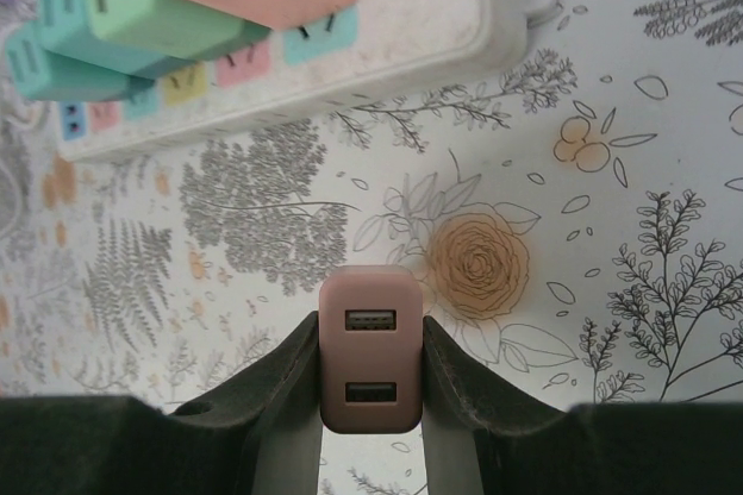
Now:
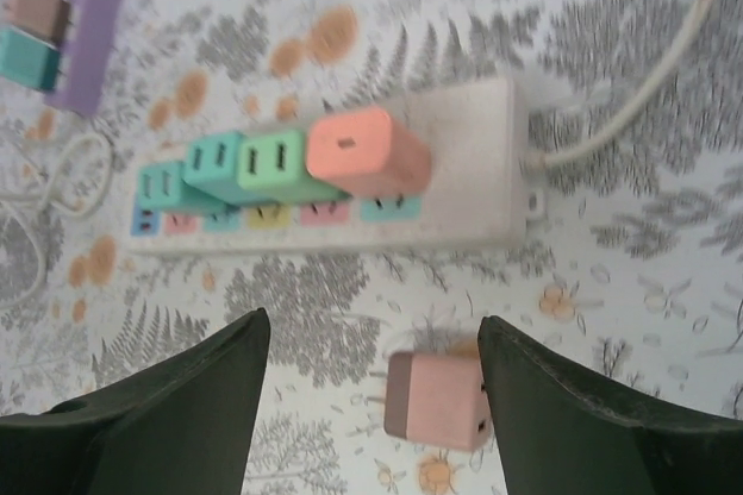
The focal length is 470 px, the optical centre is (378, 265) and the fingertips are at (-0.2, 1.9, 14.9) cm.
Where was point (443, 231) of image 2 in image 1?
[393, 57]
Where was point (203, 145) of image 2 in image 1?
out of view
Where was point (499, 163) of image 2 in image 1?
out of view
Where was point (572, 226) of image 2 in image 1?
[602, 11]
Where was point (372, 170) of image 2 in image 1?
out of view
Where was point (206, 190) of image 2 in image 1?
[77, 57]
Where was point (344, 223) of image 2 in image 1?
[267, 72]
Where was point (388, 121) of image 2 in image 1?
out of view
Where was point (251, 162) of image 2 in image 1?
out of view
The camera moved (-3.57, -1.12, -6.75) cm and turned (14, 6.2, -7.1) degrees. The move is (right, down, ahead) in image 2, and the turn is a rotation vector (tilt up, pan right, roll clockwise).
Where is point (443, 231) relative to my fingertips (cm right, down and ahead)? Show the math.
Match in image 1: (393, 57)
Lens distortion: small
With the camera's turn undone = (393, 57) rotated by (-14, -6.2, 7.1) degrees = (360, 183)
Disparity in x = 360 − 443 = -83 px
Pixels from centre = 360 − 378 = -18 px
Depth = (focal length × move right − pixels from centre × move ahead) ÷ disparity = (470 × (-3.57) − (-18) × (-6.75)) ÷ (-83) = (-1677.9 − 121.5) ÷ (-83) = -1799.4 ÷ (-83) = 21.7 cm
Right of the camera = (x − centre x) × depth ÷ focal length = (443 − 378) × 21.7 ÷ 470 = 3.0 cm
Down from the camera = (y − centre y) × depth ÷ focal length = (231 − 265) × 21.7 ÷ 470 = -1.6 cm
From the fingertips = (right, down, depth) − fingertips = (3.0, -1.6, 21.7) − (-0.2, 1.9, 14.9) = (3.2, -3.5, 6.8) cm
Would closing now pinch that exact spot? no
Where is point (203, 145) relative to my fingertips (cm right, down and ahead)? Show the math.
Match in image 1: out of view, so can't triangulate
Depth by eye ≈ 24.5 cm
Right of the camera = (x − centre x) × depth ÷ focal length = (203 − 378) × 24.5 ÷ 470 = -9.1 cm
Down from the camera = (y − centre y) × depth ÷ focal length = (145 − 265) × 24.5 ÷ 470 = -6.3 cm
From the fingertips = (right, down, depth) − fingertips = (-9.1, -6.3, 24.5) − (-0.2, 1.9, 14.9) = (-8.9, -8.2, 9.6) cm
Would closing now pinch that exact spot? no
